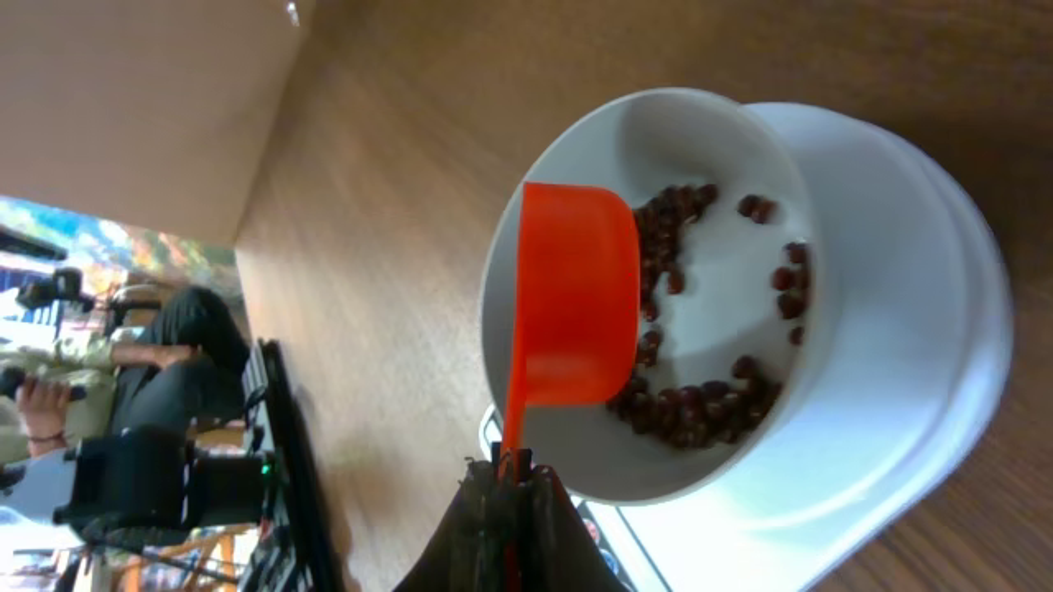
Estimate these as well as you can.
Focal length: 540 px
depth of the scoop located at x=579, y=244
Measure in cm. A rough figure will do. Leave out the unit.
11
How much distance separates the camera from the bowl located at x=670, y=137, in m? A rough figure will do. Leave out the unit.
0.17
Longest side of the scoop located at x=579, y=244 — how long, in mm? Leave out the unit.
50
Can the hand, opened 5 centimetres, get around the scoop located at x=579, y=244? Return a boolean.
true
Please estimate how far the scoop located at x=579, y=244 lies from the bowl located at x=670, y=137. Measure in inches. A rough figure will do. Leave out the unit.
3
